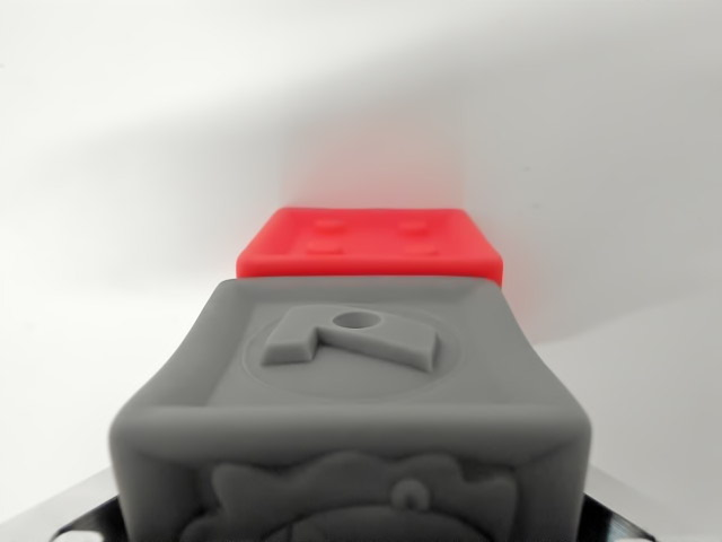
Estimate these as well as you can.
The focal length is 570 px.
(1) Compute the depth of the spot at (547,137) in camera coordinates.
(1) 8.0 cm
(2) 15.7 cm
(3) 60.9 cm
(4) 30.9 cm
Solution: (2)
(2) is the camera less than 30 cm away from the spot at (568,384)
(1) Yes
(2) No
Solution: (1)
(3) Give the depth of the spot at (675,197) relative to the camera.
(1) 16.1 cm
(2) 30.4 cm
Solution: (1)
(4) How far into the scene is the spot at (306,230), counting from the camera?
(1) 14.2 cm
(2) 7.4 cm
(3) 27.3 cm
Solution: (1)
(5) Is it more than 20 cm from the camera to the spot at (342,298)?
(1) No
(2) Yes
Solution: (1)
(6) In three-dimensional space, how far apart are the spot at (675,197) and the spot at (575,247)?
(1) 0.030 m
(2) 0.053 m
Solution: (1)
